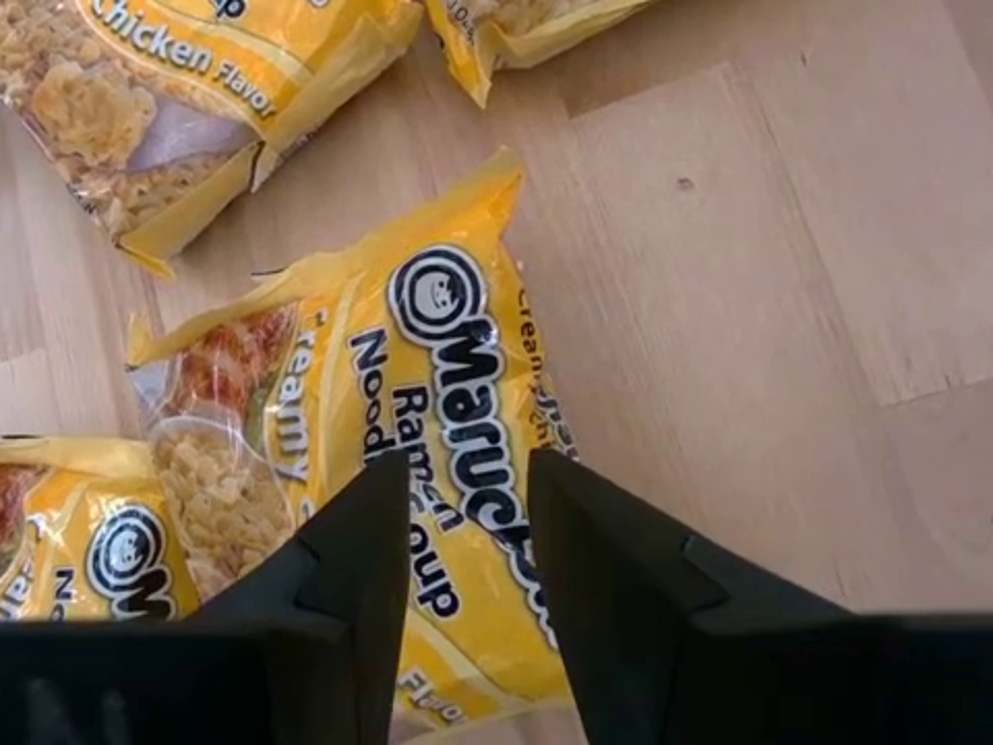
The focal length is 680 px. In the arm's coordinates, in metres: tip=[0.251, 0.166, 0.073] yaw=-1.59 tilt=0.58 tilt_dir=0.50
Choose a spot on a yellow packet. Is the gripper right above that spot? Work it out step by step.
Yellow packet: pixel (414, 423)
Going straight down, the gripper lands at: (519, 482)
Error right in the picture: about -0.022 m
Error up in the picture: about 0.014 m
Picture right, in the arm's axes = (cos(yaw), sin(yaw)) = (cos(-1.59), sin(-1.59)) = (-0.019, -1.000)
Picture up, in the arm's axes = (-sin(yaw), cos(yaw)) = (1.000, -0.019)
Move = error right * picture right + error up * picture up = -0.022 * (-0.019, -1.000) + 0.014 * (1.000, -0.019) = (0.014, 0.022) m
Target = tip + move = (0.251, 0.166) + (0.014, 0.022) = (0.265, 0.188) m
Distance to move = sqrt(0.014^2 + 0.022^2) = 0.026 m
Lined up (within 0.02 m)? 0.026 >= 0.02, so no
